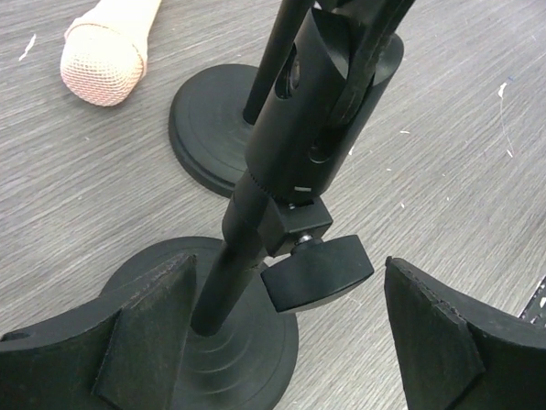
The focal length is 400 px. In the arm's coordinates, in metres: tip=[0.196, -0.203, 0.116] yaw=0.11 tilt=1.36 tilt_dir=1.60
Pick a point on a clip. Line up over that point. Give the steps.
Clip: pixel (324, 113)
Where the gripper would land: (289, 263)
Error right in the image: about -0.011 m, after correcting for the viewing angle (in raw pixels, the point is right of the landing spot)
Error up in the image: about 0.017 m
Image right, in the arm's axes = (cos(yaw), sin(yaw)) = (cos(0.11), sin(0.11)) = (0.994, 0.110)
Image up, in the arm's axes = (-sin(yaw), cos(yaw)) = (-0.110, 0.994)
Move = error right * image right + error up * image up = -0.011 * (0.994, 0.110) + 0.017 * (-0.110, 0.994) = (-0.013, 0.016) m
Target = tip + move = (0.196, -0.203) + (-0.013, 0.016) = (0.183, -0.187) m
Distance to move = sqrt((-0.013)^2 + 0.016^2) = 0.021 m
Already lined up (within 0.02 m)? 0.021 >= 0.02, so no
